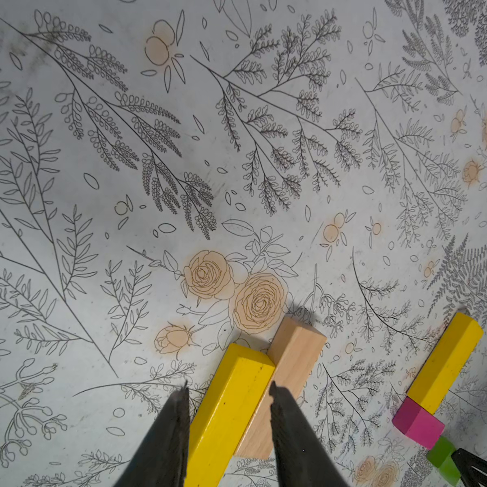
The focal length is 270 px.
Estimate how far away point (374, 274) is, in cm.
21.0
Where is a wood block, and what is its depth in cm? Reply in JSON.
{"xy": [298, 342], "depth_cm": 17.4}
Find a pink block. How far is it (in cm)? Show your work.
Position in the image: (414, 421)
Edge pixels: (408, 436), (427, 411)
Size in the image = sqrt((427 - 408)^2 + (436 - 411)^2) = 31 px
Real size ≈ 2.9 cm
Distance from the camera = focal length * real size / size in the image = 270 * 2.9 / 31 = 25.3 cm
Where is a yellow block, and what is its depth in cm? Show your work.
Position in the image: (241, 379)
Edge pixels: (199, 407), (244, 430)
Size in the image = sqrt((244 - 199)^2 + (430 - 407)^2) = 51 px
Real size ≈ 3.3 cm
Distance from the camera = focal length * real size / size in the image = 270 * 3.3 / 51 = 17.5 cm
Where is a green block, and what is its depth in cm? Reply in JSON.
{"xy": [438, 455], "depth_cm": 31.1}
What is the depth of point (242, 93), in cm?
14.1
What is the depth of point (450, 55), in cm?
19.0
